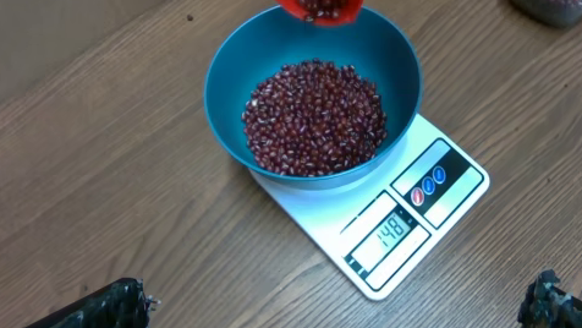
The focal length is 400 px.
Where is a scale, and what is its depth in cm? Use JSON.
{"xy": [378, 220], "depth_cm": 33.6}
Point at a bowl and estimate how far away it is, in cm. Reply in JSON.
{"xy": [274, 39], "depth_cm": 35.4}
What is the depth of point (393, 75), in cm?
34.5
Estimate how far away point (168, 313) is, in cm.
33.2
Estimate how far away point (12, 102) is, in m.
0.440
